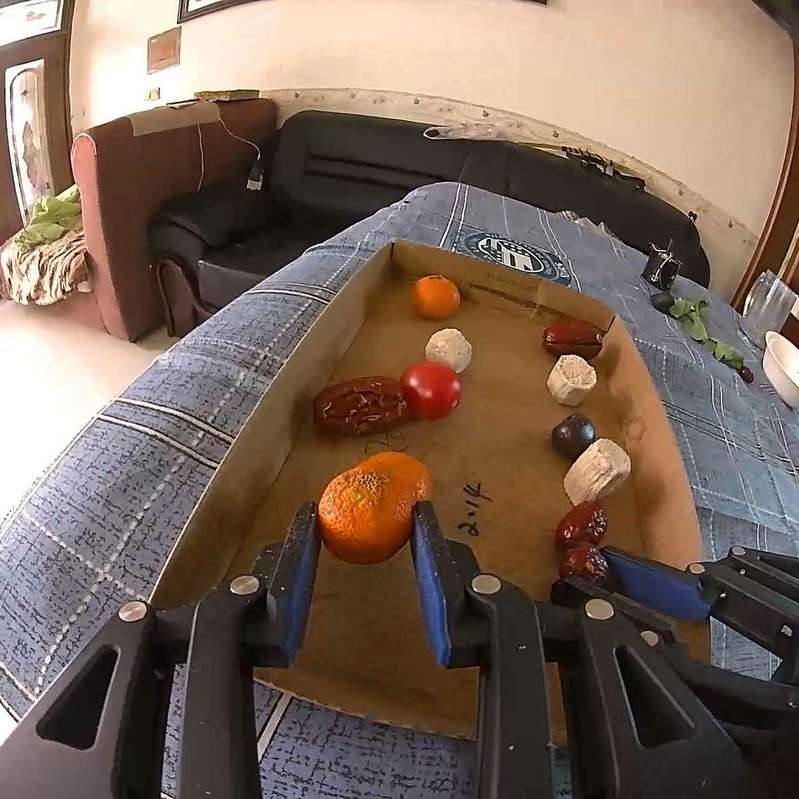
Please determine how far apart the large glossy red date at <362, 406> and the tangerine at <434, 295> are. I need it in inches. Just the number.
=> 5
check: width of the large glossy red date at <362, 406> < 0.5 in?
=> No.
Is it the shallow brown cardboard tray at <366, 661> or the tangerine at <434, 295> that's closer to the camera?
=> shallow brown cardboard tray
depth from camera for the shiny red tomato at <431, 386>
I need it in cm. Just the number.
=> 18
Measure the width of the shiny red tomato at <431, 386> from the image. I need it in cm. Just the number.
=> 3
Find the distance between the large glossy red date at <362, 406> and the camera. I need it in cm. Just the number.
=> 17
